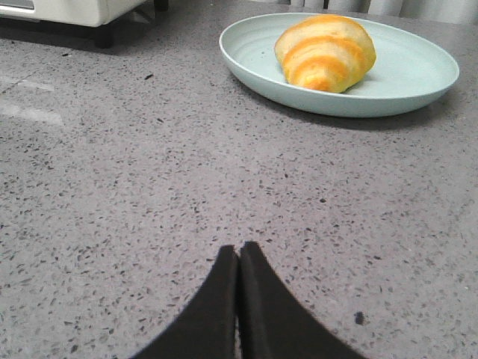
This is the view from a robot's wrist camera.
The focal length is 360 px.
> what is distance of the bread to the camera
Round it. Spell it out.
Twenty-eight centimetres.
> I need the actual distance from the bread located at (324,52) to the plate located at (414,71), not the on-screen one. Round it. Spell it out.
Eleven centimetres.
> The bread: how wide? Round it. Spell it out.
Seven centimetres.
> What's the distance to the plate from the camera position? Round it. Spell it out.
Thirty-four centimetres.
